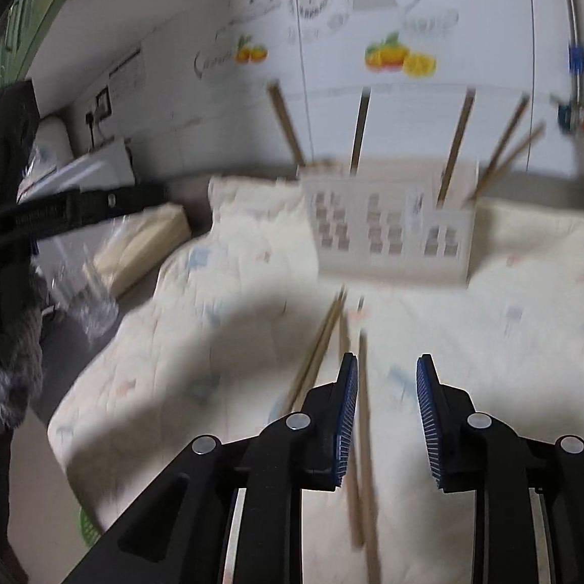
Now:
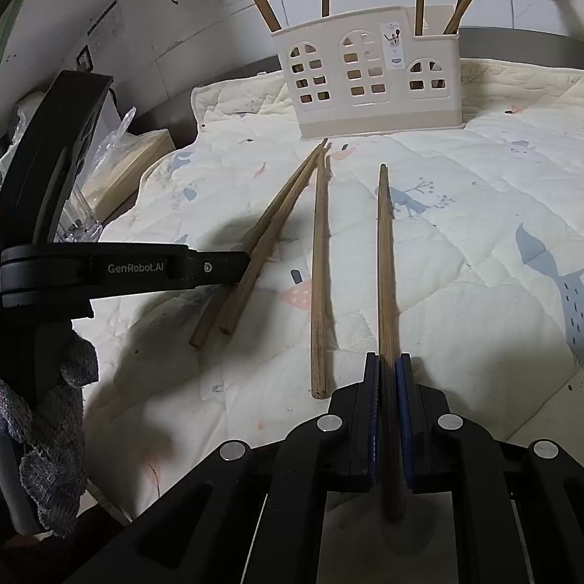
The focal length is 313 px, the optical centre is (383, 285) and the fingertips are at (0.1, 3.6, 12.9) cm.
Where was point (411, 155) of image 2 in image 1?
[418, 327]
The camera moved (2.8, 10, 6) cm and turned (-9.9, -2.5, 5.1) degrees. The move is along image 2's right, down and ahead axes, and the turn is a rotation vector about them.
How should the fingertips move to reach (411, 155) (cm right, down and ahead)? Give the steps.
Match in image 1: (418, 327)
Lens distortion: too large to triangulate
Depth ≈ 26.2 cm
Right of the camera ≈ 2.5 cm
Down from the camera ≈ -11.6 cm
Offset = (right, down, depth) − fingertips = (2.5, -11.6, 26.2) − (0.1, 3.6, 12.9) = (2.4, -15.2, 13.3) cm
Between the fingers? no
